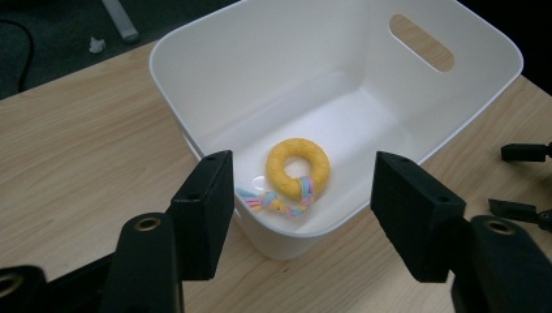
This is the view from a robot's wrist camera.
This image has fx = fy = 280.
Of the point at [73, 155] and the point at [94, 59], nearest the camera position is the point at [73, 155].
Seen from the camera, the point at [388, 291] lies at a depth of 27.7 cm.
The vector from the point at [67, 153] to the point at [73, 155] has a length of 0.8 cm.
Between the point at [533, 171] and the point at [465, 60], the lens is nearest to the point at [465, 60].
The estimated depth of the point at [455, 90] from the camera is 28.8 cm.
